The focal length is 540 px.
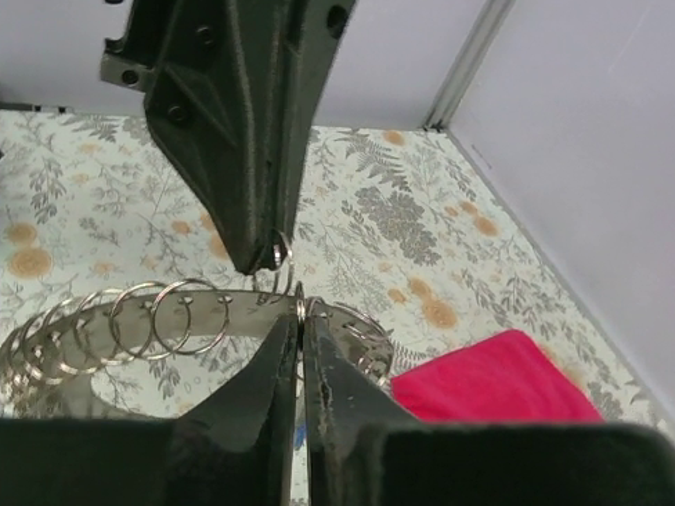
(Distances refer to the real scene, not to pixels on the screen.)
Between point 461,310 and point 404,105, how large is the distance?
45.9 cm

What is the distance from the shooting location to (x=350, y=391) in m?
0.091

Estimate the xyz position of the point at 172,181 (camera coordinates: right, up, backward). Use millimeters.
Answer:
(-202, 87, -652)

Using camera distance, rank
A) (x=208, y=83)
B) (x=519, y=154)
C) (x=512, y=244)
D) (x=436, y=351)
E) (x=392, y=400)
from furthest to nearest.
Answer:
(x=519, y=154)
(x=512, y=244)
(x=436, y=351)
(x=208, y=83)
(x=392, y=400)

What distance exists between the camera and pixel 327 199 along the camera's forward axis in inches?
28.78

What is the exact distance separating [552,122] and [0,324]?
758 millimetres

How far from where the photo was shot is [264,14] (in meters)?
0.157

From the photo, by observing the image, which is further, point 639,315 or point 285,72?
point 639,315

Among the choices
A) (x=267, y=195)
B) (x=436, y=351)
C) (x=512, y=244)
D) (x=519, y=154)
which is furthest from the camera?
(x=519, y=154)

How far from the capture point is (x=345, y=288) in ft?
2.070

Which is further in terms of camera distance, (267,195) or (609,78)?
(609,78)

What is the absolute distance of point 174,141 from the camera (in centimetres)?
18.8

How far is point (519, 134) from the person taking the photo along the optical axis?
0.875 meters

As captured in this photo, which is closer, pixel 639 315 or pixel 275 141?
pixel 275 141

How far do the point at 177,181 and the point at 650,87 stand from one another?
1.960ft

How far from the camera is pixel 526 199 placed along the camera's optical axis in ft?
2.857

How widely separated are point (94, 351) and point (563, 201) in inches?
30.62

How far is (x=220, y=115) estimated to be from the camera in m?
0.173

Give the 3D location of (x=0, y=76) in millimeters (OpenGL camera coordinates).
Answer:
(-442, 232, -682)

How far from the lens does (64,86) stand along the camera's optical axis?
28.50 inches

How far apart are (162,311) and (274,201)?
0.046 meters

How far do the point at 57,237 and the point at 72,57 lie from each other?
0.299 m

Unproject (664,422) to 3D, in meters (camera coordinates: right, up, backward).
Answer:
(0.389, -0.202, -0.661)
